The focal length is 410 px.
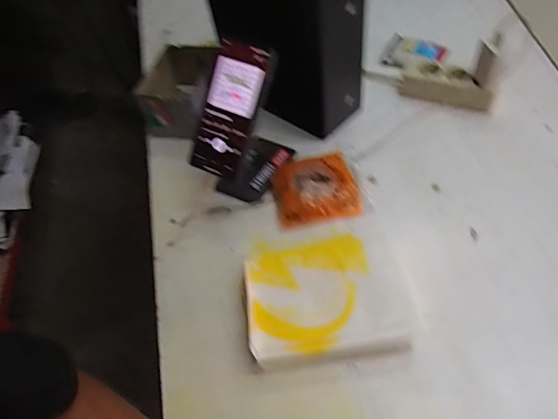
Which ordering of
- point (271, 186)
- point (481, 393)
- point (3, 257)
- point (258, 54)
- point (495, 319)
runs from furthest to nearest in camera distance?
1. point (3, 257)
2. point (271, 186)
3. point (258, 54)
4. point (495, 319)
5. point (481, 393)

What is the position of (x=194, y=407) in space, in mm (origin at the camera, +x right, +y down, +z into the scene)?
(-93, 221, 445)

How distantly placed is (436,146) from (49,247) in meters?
1.414

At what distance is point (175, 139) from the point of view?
0.760m

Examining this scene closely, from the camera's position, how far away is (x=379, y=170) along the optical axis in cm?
62.5

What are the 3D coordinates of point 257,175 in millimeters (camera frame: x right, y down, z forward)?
(-32, -51, 649)

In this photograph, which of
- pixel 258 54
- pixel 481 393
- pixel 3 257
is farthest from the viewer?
pixel 3 257

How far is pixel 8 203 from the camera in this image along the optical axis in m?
1.470

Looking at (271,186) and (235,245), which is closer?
(235,245)

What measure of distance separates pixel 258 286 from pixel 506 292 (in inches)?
12.22

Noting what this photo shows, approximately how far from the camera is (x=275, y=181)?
630mm

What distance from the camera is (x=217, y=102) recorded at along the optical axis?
1.836 ft

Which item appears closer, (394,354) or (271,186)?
(394,354)

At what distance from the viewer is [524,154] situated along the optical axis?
60.3cm

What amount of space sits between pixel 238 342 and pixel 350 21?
46.8 cm

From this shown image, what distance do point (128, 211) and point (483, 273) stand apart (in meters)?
1.426

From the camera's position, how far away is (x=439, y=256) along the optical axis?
52.0 centimetres

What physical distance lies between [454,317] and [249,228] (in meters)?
0.299

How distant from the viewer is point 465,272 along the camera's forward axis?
50.2 centimetres

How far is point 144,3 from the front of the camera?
1.050 metres

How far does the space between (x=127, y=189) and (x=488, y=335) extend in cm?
148.0

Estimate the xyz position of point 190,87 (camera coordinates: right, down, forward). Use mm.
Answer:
(-169, -236, 850)
